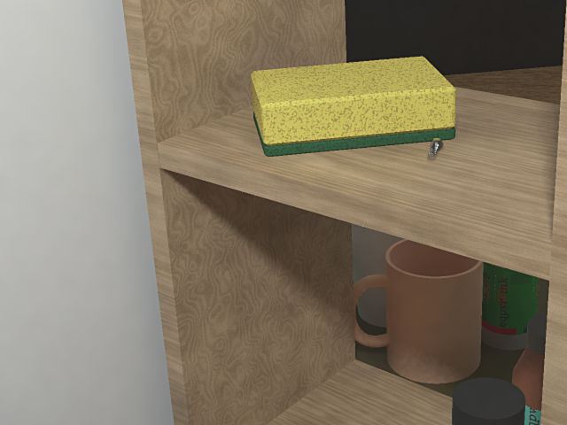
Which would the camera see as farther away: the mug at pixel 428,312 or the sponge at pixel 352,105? The mug.
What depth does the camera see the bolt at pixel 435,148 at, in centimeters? 52.9 cm.
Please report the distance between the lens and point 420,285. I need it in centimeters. 75.7 cm.
